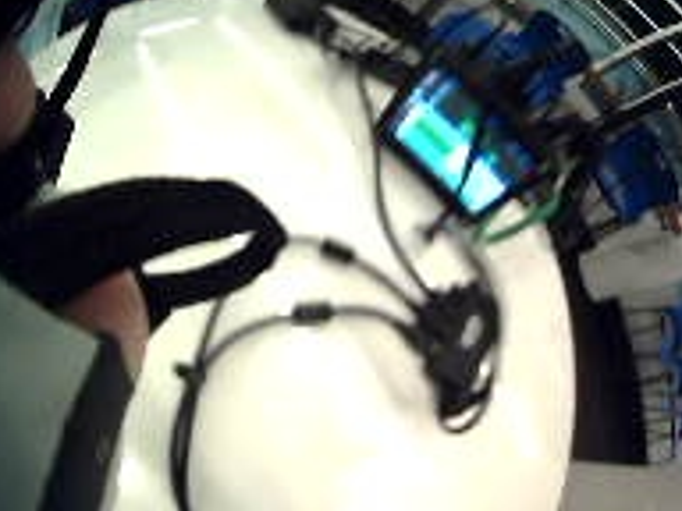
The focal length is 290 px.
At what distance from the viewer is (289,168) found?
0.696 feet

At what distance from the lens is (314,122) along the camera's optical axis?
23.5 centimetres

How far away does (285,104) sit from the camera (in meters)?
0.233

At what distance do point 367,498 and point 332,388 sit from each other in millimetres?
86

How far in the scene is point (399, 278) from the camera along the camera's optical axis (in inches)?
8.34

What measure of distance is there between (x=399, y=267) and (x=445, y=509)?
203 millimetres

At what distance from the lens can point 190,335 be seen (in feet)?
0.506

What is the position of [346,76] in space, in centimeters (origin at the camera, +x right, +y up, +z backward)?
(0.2, 18.9, -27.2)

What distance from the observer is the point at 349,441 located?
0.160 meters

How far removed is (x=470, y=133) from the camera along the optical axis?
19.1 centimetres

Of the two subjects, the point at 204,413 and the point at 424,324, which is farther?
the point at 424,324

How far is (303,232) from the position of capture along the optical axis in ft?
0.652

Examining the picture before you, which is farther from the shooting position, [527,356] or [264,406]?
[527,356]

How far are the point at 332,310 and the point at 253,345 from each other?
52mm

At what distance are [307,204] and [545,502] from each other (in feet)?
1.325

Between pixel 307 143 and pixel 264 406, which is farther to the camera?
pixel 307 143

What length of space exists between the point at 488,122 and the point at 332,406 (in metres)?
0.216

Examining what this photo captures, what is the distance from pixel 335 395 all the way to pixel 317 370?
0.066 ft

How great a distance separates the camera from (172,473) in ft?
0.378

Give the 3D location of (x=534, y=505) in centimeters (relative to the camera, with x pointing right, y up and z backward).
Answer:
(21.5, -26.3, -18.3)

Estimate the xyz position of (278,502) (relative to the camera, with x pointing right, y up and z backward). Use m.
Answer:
(-0.043, -0.150, -0.133)
